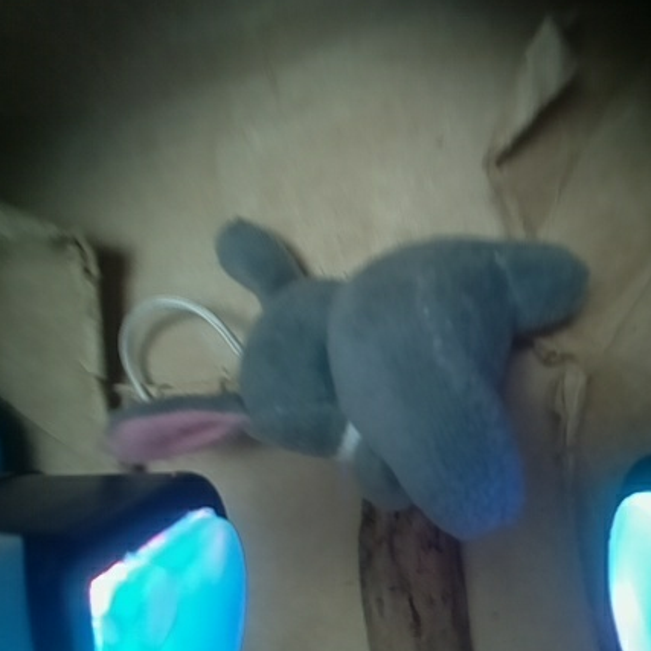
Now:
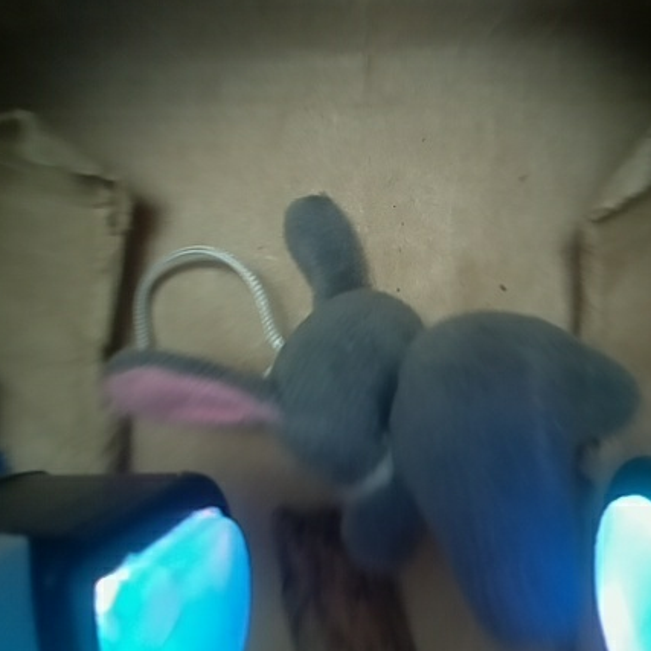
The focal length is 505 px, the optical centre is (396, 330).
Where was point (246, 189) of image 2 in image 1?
[194, 217]
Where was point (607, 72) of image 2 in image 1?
[498, 18]
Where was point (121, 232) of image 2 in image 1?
[94, 280]
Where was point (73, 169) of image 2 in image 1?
[43, 235]
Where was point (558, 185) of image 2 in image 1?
[474, 138]
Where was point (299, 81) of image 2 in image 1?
[219, 111]
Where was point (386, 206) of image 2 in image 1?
[317, 200]
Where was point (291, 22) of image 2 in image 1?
[200, 62]
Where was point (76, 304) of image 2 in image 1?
[78, 348]
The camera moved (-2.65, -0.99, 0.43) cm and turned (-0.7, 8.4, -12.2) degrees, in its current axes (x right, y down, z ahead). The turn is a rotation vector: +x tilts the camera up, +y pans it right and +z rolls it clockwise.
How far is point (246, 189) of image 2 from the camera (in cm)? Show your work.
In image 1: (194, 217)
Lens distortion: small
Without the rotation = (194, 217) rotated by (0.7, -8.4, 12.2) degrees = (134, 151)
Parallax in x = 134 - 246 = -112 px
Pixels from centre = 134 - 396 = -262 px
Depth = (focal length · move right - pixels from centre · move ahead) / parallax = (505 · (-2.65) - (-262) · 0.43) / (-112) = (-1338.25 - (-112.66)) / (-112) = -1225.59 / (-112) = 10.9 cm
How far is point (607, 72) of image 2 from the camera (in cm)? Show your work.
In image 1: (498, 18)
Lens distortion: too large to triangulate
Depth ≈ 11.2 cm
